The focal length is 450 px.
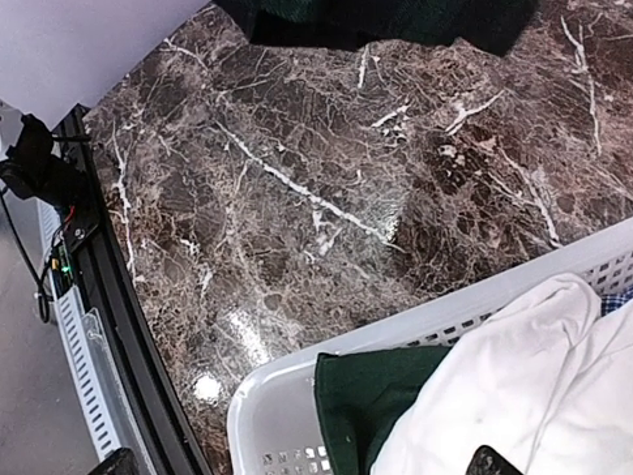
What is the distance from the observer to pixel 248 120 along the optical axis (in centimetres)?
48.3

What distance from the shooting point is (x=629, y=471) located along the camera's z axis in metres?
0.182

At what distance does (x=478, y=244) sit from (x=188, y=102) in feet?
1.313

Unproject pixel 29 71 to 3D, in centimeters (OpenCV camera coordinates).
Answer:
(-46.4, -27.5, 59.0)

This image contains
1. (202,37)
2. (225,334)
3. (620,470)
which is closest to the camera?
(620,470)

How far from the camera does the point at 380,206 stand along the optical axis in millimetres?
378

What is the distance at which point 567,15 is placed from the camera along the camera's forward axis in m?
0.375

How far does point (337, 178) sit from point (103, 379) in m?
0.321

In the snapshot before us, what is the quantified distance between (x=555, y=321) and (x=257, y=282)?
0.857 ft

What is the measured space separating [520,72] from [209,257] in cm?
34.9

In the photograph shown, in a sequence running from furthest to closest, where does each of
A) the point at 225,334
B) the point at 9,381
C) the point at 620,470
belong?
1. the point at 9,381
2. the point at 225,334
3. the point at 620,470

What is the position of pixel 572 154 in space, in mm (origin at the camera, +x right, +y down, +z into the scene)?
(212, -69, 325)

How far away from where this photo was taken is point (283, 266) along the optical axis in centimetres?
39.3

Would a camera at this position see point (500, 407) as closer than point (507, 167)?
Yes

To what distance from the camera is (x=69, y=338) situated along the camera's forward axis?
18.42 inches

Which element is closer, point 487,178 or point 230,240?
point 487,178

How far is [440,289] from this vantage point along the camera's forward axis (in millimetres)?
331

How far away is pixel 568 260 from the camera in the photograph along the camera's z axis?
20.6 cm

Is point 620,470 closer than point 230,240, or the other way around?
point 620,470

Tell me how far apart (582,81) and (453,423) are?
12.58 inches

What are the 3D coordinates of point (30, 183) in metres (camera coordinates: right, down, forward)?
(-0.350, -0.069, 0.470)

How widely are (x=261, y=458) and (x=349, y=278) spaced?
0.556 ft

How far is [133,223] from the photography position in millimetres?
496
